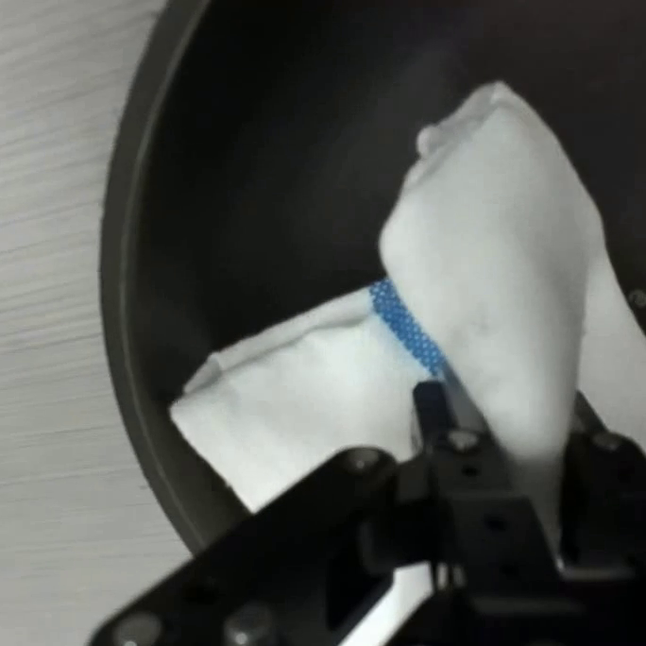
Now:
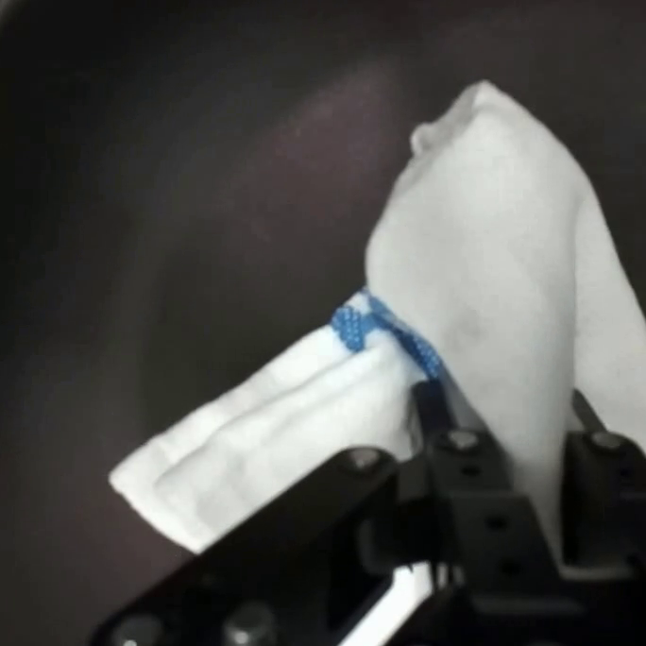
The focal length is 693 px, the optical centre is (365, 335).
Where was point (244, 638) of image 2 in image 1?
on the gripper
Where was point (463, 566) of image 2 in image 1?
on the gripper
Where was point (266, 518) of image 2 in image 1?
on the gripper
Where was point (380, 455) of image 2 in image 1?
on the gripper
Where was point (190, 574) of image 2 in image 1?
on the gripper
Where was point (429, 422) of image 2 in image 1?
on the gripper
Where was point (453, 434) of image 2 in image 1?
on the gripper
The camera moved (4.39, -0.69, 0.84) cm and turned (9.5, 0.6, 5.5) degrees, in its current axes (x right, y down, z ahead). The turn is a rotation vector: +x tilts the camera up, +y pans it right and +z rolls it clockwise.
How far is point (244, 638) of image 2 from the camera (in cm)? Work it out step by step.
In image 1: it moves with the camera, so can't triangulate
Depth ≈ 8.4 cm
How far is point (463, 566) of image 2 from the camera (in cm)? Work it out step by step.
In image 1: it moves with the camera, so can't triangulate
Depth ≈ 9.0 cm
